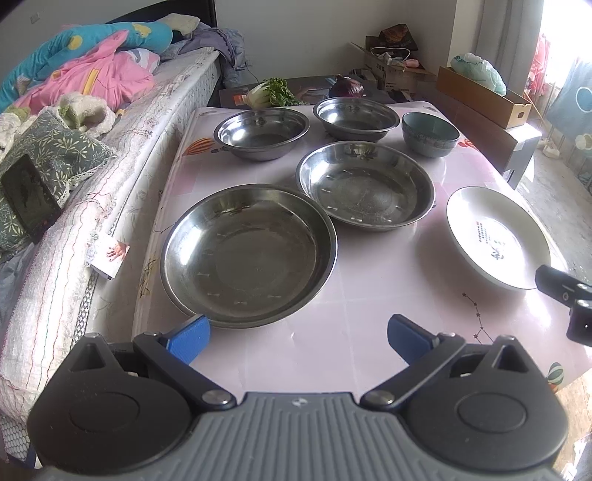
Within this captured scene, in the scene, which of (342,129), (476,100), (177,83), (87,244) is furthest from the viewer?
(476,100)

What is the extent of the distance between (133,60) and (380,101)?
90.0 centimetres

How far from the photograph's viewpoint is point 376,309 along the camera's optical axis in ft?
0.932

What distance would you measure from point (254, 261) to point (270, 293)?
4.9 cm

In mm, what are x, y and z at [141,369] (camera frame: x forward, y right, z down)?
(81, -56, 42)

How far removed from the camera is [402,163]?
1.321ft

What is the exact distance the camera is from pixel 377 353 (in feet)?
0.835

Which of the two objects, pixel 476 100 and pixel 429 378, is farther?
pixel 476 100

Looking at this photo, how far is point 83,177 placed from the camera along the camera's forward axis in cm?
38.5

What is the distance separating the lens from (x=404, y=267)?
315 millimetres

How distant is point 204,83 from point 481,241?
4.302 ft

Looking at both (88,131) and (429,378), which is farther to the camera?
(88,131)

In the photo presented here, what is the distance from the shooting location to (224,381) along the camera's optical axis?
0.785ft

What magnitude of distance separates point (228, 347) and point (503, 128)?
1161 millimetres

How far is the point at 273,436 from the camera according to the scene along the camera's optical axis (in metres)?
0.048

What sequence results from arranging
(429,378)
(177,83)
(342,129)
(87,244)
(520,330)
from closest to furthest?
(429,378) → (520,330) → (87,244) → (342,129) → (177,83)

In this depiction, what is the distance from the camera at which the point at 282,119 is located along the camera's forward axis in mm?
482

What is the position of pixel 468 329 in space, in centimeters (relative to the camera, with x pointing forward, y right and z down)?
(26.0, 19.3, 8.7)

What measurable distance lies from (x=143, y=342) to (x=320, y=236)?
0.251 meters

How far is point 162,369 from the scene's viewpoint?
6.9 centimetres

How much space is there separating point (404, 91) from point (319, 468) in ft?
6.376

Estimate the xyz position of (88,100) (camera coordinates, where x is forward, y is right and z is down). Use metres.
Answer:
(0.469, -0.534, -0.387)
